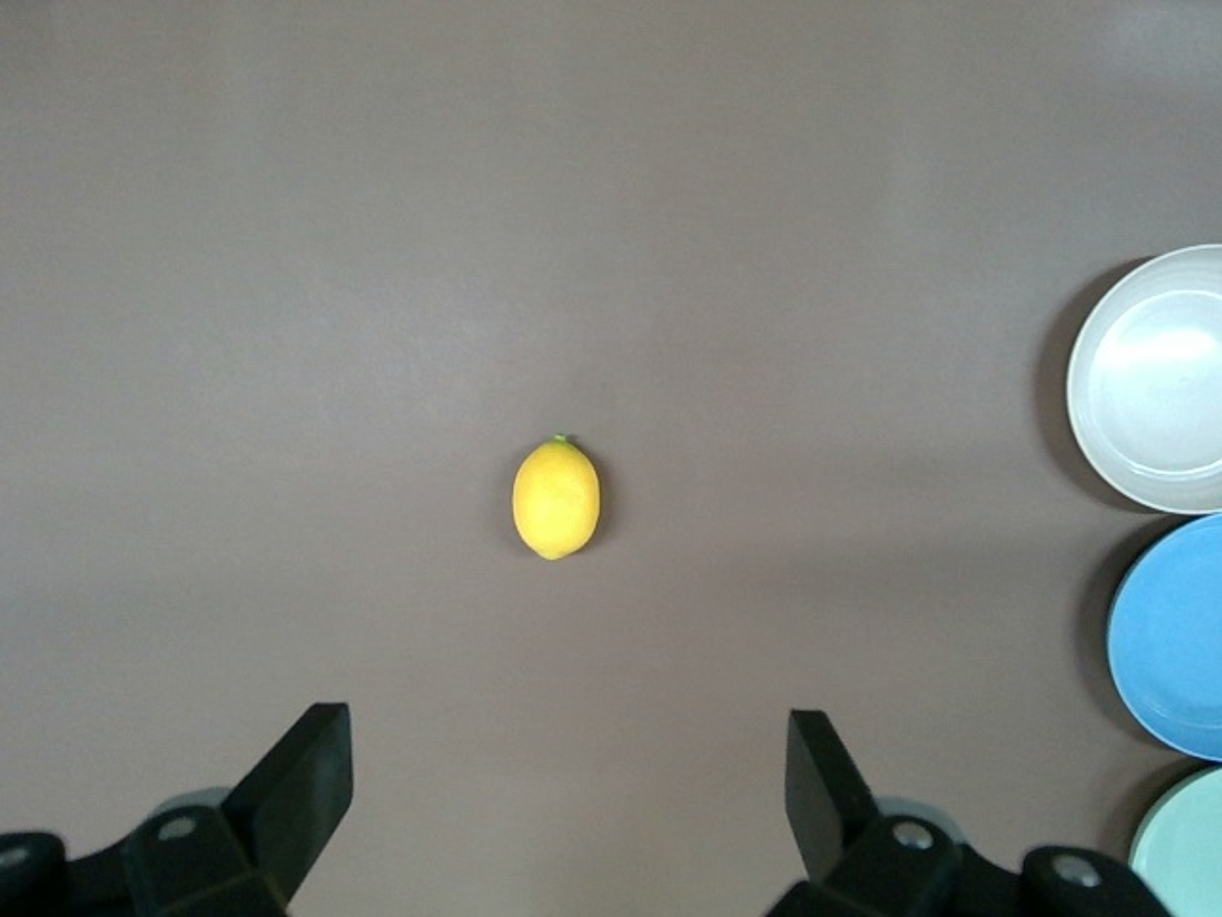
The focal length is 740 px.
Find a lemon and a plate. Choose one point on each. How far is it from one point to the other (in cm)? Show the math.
Lemon: pixel (558, 478), depth ≈ 53.6 cm
Plate: pixel (1142, 386), depth ≈ 54.4 cm
Difference across the image ≈ 43.7 cm
Depth difference = 54.4 - 53.6 = 0.8 cm
Straight-line distance = sqrt(difference across the image^2 + depth difference^2) = sqrt(43.7^2 + 0.8^2) = 43.7 cm
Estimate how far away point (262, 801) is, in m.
0.114
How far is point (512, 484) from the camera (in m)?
0.587
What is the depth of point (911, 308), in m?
0.559
